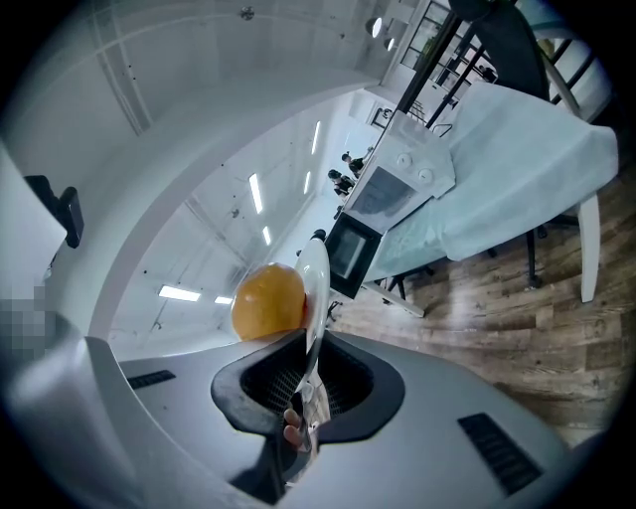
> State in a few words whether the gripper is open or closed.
closed, gripping something
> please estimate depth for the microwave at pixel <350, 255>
67.5 centimetres
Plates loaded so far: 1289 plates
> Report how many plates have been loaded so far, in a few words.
1289 plates
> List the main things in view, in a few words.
orange round object, white plate, microwave, cloth-covered table, people, ceiling lights, wood floor
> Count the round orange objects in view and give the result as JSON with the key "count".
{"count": 1}
